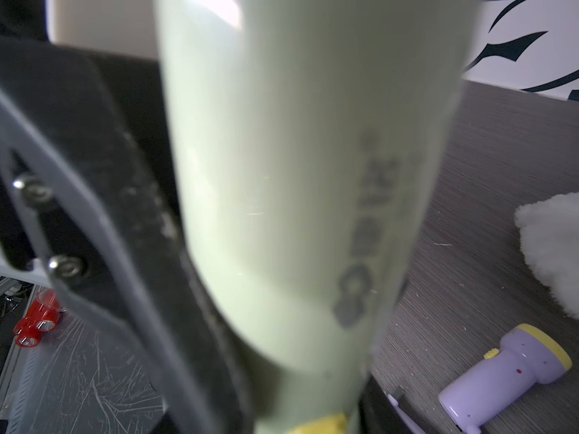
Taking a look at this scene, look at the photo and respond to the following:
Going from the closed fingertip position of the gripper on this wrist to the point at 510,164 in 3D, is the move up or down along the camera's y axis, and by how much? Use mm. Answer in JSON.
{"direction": "up", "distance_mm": 129}

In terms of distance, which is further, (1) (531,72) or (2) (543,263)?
(1) (531,72)

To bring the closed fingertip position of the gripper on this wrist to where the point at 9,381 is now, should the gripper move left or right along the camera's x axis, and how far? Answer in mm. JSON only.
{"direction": "left", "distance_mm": 695}

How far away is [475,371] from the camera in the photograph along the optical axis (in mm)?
249

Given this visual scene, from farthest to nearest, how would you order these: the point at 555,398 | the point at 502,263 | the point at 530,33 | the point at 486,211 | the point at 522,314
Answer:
the point at 530,33 > the point at 486,211 > the point at 502,263 > the point at 522,314 > the point at 555,398

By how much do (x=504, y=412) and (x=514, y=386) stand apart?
0.133 feet

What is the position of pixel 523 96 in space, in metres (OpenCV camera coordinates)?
(0.435, -0.209, 0.461)

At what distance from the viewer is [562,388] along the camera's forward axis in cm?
24.5

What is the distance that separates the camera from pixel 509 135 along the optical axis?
42.8cm

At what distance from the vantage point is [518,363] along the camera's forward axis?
0.24 meters

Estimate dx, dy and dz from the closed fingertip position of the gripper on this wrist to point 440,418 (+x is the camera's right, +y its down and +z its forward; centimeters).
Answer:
(16.6, 15.3, 17.1)

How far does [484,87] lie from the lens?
1.679 ft

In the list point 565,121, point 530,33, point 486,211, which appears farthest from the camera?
point 530,33

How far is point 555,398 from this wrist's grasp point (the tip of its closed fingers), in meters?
0.32

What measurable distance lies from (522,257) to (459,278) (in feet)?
0.25

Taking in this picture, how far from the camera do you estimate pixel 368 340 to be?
0.06 metres

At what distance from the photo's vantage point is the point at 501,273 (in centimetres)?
31.8

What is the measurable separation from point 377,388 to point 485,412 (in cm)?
25.5

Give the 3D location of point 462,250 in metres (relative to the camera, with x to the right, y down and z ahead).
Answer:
(0.247, 0.046, 0.351)

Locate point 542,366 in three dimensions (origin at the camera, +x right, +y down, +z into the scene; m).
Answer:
(0.236, 0.130, 0.230)

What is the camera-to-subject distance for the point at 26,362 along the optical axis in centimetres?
60.0

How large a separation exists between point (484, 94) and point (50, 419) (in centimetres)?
106.5

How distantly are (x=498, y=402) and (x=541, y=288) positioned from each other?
147 mm

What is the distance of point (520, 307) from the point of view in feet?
0.96

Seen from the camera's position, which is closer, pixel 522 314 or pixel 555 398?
pixel 555 398

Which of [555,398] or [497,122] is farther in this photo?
[497,122]

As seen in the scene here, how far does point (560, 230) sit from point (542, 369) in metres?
0.13
